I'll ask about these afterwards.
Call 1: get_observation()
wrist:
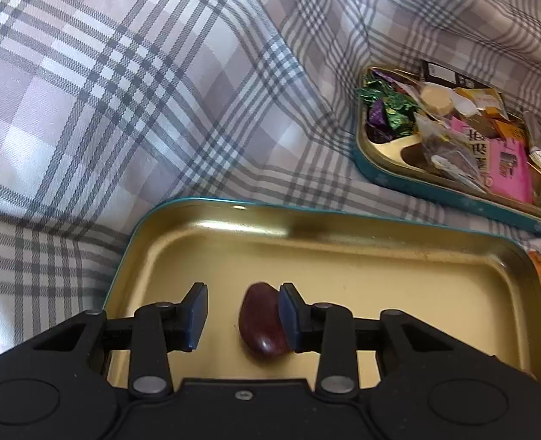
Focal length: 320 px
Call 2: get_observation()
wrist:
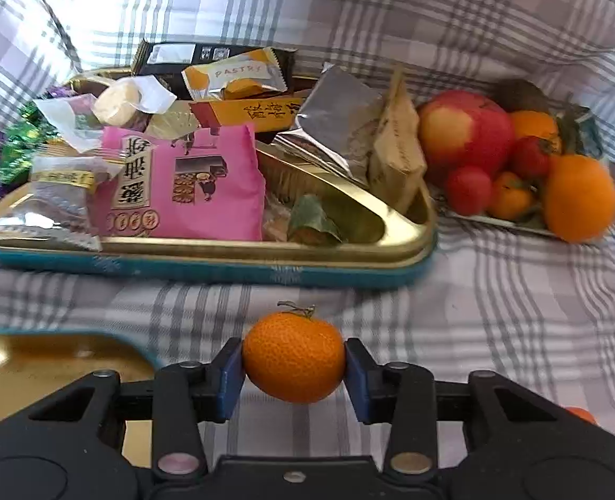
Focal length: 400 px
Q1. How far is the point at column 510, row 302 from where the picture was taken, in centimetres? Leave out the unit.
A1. 23.5

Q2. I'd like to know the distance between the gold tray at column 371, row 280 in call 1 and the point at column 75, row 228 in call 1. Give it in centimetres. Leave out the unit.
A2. 19.1

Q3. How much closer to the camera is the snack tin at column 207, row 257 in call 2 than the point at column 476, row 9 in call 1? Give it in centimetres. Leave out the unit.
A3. 4.8

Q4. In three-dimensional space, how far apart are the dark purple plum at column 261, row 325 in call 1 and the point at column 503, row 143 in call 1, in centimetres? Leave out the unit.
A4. 28.8

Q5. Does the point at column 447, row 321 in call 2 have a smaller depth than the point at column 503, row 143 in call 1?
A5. Yes

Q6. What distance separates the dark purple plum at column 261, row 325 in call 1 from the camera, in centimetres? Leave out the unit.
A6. 16.9

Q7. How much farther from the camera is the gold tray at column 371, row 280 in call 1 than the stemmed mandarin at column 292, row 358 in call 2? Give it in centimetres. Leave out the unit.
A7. 8.9

